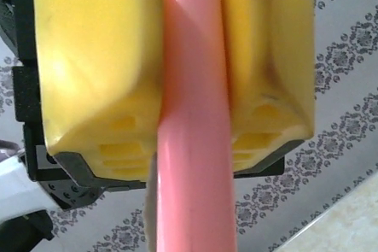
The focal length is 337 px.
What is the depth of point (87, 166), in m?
0.083
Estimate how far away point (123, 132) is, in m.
0.061
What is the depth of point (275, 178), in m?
0.732
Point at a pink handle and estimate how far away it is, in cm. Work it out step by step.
Location: (192, 183)
Edge pixels: (158, 157), (231, 157)
Apparent size = 231 − 158 = 73 px
Physical size ≈ 1.2 cm
Depth = focal length × physical size ÷ apparent size = 337 × 1.2 ÷ 73 = 5.5 cm
